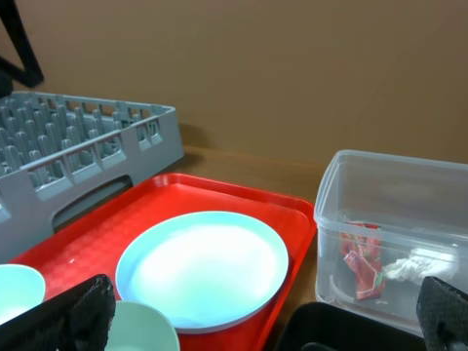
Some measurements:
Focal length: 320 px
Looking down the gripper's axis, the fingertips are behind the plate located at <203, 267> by 21 cm.
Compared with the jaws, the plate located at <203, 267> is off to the left.
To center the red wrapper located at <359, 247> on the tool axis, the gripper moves 8 cm right and 10 cm down.
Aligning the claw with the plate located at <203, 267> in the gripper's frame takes 7 cm left and 18 cm down.
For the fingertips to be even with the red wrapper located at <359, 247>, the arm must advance 15 cm.
